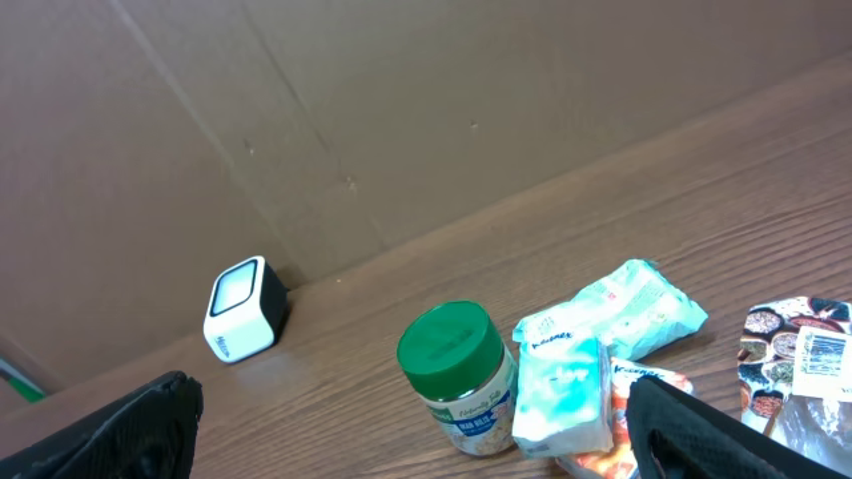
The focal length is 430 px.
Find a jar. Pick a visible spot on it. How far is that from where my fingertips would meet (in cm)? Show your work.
Where the fingertips would meet: pixel (421, 396), depth: about 9.5 cm
Jar: pixel (454, 354), depth: about 25.7 cm
Ahead = object depth - fingertip depth = 25.7 - 9.5 = 16.2 cm
Right of the fingertips: about 2.0 cm
Down from the fingertips: about 3.5 cm
Straight-line distance = sqrt(ahead^2 + right^2 + down^2) = sqrt(16.2^2 + 2.0^2 + 3.5^2) = 16.7 cm
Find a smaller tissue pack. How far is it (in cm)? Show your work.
Position in the image: (561, 426)
Opposite edges: (518, 396), (609, 393)
Apparent size = sqrt((609 - 518)^2 + (396 - 393)^2) = 91 px
Actual size: about 4.9 cm
Depth = focal length * actual size / apparent size = 430 * 4.9 / 91 = 23.2 cm
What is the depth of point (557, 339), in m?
0.271
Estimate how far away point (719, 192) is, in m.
0.406
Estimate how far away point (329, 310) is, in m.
0.584
